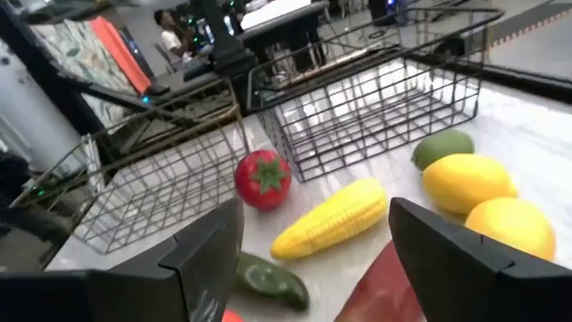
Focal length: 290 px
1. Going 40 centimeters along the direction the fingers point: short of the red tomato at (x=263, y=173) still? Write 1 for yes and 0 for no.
0
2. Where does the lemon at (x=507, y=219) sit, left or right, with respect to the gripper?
Right
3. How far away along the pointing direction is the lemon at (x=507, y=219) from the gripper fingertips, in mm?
66 millimeters
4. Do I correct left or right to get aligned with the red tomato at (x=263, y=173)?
Left
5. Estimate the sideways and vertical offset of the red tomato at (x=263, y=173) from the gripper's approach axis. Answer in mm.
Left: 41 millimeters, down: 72 millimeters
